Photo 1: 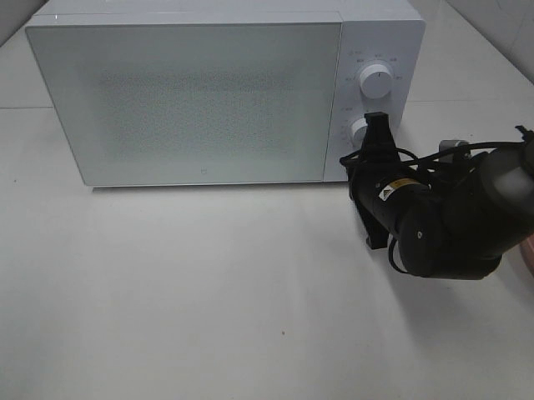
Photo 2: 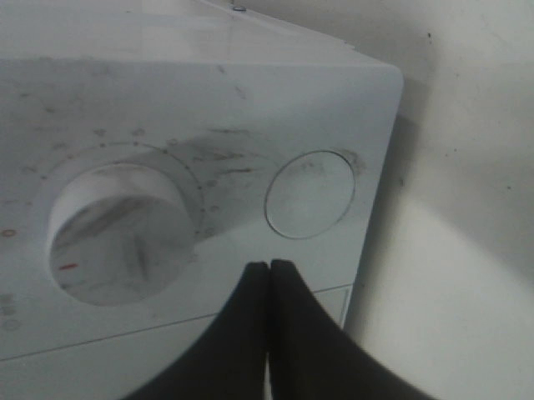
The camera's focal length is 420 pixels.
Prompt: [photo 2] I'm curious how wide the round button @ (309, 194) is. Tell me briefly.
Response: Looks like 35 millimeters.

